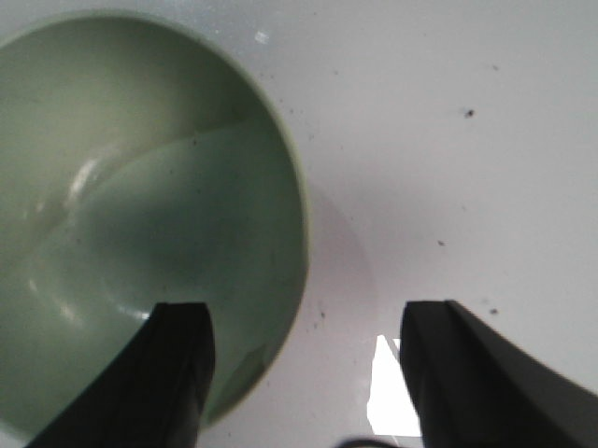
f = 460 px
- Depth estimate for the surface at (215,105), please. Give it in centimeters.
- 19.5 centimeters
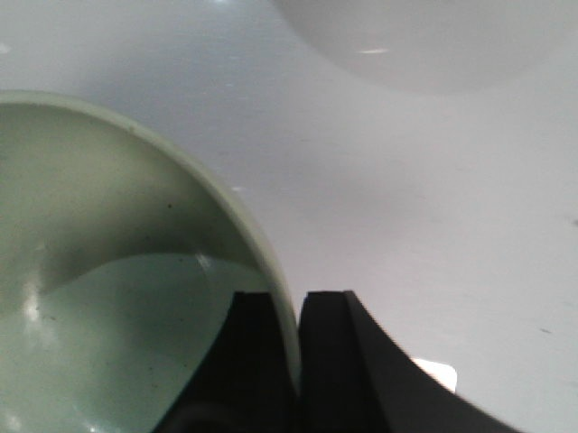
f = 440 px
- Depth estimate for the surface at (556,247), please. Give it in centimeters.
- 22.2 centimeters
